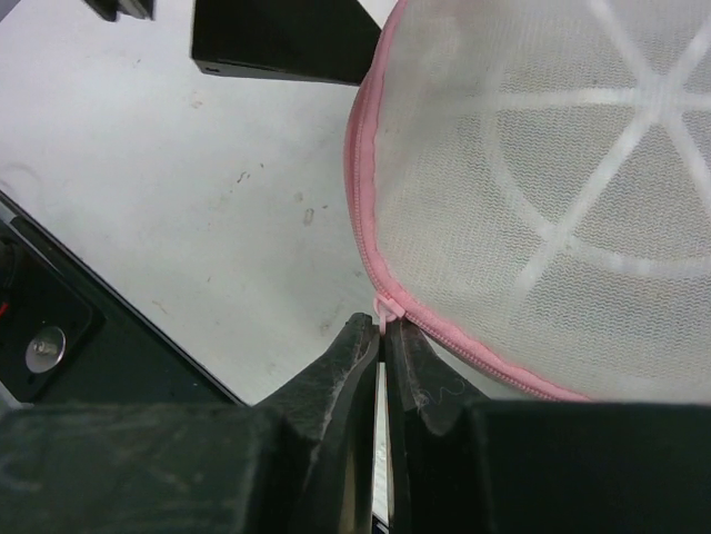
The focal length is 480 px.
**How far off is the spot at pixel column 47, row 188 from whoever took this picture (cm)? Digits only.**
38.7

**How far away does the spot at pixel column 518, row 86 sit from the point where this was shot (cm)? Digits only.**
14.8

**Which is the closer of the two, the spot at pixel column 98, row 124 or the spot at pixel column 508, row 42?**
spot at pixel column 508, row 42

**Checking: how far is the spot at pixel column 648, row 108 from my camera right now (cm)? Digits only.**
14.6

